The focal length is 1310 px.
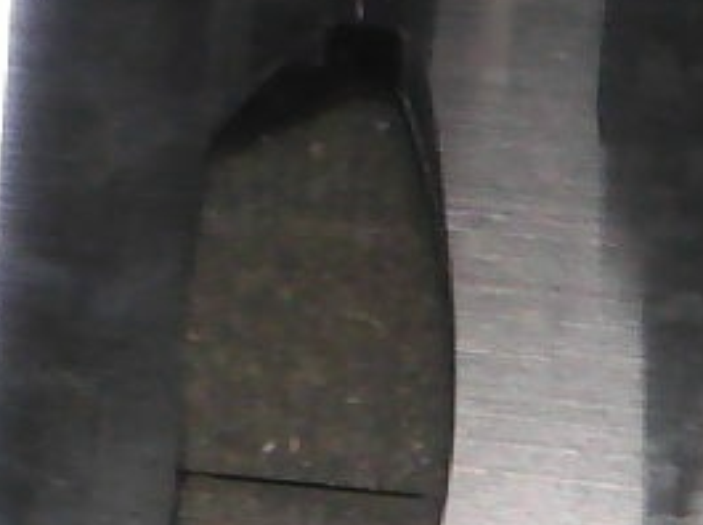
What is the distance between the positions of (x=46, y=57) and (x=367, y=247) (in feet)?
0.17

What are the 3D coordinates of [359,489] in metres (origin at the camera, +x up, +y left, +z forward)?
(-0.031, -0.001, 0.177)

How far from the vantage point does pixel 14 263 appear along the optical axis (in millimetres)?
188

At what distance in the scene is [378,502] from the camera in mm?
176

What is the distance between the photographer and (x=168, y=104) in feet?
0.60

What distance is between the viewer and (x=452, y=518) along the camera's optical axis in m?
0.19

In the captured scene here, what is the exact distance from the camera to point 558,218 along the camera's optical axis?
184 millimetres

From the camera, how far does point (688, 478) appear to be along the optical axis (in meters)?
0.19

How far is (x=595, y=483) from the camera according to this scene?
0.626 feet

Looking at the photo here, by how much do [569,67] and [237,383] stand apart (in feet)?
0.20

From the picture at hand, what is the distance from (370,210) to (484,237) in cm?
2.4

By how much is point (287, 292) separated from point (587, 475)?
0.176ft

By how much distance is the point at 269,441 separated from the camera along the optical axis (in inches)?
6.93

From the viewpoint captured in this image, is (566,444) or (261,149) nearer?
(261,149)

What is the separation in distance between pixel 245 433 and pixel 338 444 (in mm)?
13

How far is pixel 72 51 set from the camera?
18.2 centimetres

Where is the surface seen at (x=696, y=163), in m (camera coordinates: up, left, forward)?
(0.014, -0.047, 0.182)

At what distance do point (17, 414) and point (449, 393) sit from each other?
65 millimetres

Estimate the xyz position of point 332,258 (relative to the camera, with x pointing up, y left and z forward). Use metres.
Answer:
(0.001, 0.002, 0.171)
